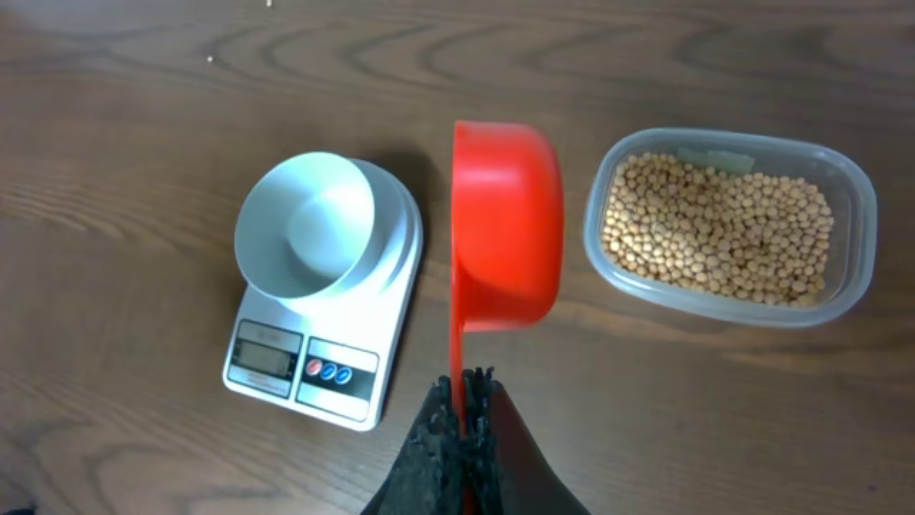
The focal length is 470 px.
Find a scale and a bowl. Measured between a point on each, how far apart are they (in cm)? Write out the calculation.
Scale: pixel (312, 344), depth ~ 39.0 cm
Bowl: pixel (738, 152), depth ~ 30.4 cm
Gap across the image ~ 33.8 cm
Depth gap = 39.0 - 30.4 = 8.6 cm
Straight-line distance = sqrt(gap across the image**2 + depth gap**2) = sqrt(33.8**2 + 8.6**2) = 34.9 cm
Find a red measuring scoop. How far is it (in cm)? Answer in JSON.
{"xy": [501, 231], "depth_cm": 9.4}
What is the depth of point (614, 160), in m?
0.316
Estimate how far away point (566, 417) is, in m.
0.343
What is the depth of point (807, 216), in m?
0.297
